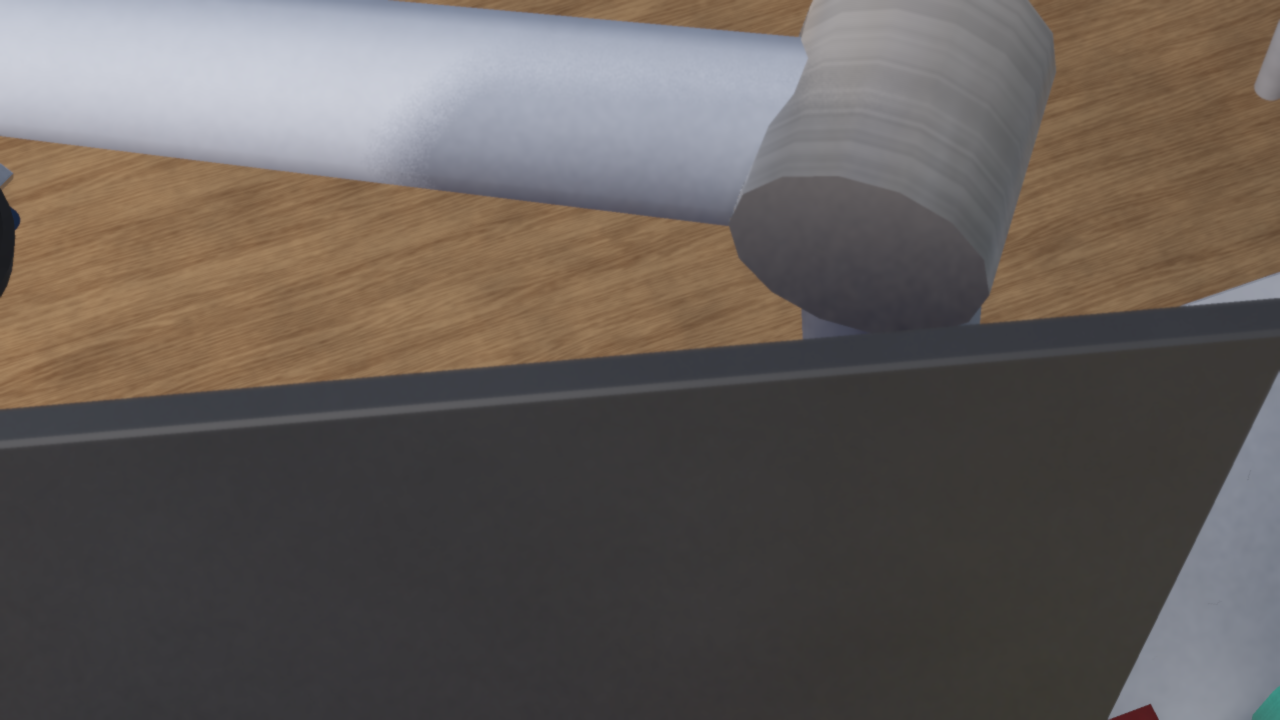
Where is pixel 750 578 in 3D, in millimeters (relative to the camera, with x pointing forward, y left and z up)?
(455, -24, -47)

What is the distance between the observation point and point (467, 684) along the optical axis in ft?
1.615

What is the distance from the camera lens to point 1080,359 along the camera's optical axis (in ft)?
1.262

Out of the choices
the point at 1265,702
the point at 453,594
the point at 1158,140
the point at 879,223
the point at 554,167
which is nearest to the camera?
the point at 453,594

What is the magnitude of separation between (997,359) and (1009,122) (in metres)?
0.152

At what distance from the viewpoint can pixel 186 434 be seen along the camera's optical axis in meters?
0.378

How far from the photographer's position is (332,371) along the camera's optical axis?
6.115 feet

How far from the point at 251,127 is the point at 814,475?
23.5cm

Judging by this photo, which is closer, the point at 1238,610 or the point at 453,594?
the point at 453,594

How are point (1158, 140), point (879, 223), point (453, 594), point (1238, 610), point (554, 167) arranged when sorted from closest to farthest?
point (453, 594), point (879, 223), point (554, 167), point (1238, 610), point (1158, 140)

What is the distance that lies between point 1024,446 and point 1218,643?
518mm

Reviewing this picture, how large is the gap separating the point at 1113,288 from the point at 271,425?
1593 millimetres

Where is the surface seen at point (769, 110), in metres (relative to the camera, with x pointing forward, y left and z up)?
(0.527, -0.032, 0.062)

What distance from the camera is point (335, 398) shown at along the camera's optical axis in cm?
37.9

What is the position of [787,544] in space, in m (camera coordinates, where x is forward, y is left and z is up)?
(0.442, -0.031, -0.038)

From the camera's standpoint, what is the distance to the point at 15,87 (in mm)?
609

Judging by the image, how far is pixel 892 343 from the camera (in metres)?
0.383

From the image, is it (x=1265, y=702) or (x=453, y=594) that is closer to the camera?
(x=453, y=594)

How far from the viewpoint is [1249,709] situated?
34.56 inches

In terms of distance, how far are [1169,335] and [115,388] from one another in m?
1.575

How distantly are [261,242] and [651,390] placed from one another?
159.4 cm

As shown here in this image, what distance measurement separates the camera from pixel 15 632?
444 mm
